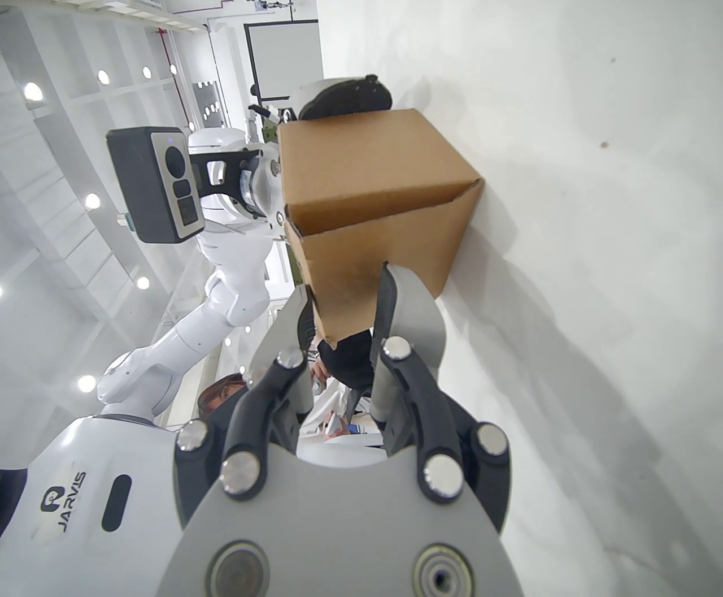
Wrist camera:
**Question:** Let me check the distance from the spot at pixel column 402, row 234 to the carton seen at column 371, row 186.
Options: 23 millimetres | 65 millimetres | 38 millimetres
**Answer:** 23 millimetres

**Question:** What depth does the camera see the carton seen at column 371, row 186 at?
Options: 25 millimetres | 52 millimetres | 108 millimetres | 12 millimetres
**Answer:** 108 millimetres

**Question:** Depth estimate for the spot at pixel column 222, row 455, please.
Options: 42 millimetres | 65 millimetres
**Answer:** 65 millimetres

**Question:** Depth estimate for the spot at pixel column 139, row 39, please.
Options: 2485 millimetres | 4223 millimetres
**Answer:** 4223 millimetres

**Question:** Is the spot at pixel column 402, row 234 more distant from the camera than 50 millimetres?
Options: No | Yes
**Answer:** Yes

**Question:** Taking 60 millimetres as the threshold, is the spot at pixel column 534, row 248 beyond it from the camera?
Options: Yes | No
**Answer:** Yes

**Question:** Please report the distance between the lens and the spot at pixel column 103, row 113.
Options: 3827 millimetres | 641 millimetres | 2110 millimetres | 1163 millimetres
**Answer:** 3827 millimetres

